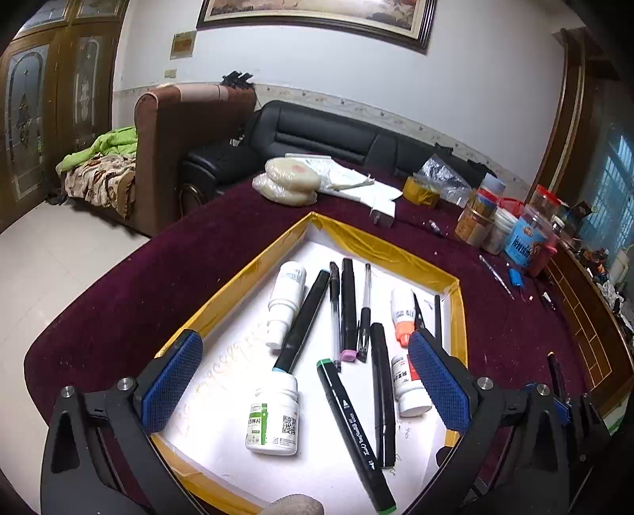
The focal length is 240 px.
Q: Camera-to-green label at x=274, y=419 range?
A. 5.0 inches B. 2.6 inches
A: A. 5.0 inches
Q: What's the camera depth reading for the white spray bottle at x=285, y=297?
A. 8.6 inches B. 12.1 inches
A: A. 8.6 inches
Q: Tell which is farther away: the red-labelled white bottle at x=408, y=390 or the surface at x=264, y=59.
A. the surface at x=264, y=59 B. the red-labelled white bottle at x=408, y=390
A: A. the surface at x=264, y=59
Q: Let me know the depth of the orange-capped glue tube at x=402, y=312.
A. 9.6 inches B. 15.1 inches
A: A. 9.6 inches
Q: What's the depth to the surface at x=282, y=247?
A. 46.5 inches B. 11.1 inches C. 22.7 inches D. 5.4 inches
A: B. 11.1 inches
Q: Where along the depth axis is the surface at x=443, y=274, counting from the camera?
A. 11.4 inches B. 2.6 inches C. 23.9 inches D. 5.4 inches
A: A. 11.4 inches
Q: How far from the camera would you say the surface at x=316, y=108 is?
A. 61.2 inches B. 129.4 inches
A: A. 61.2 inches
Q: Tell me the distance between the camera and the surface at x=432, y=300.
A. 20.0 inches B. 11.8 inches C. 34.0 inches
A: B. 11.8 inches
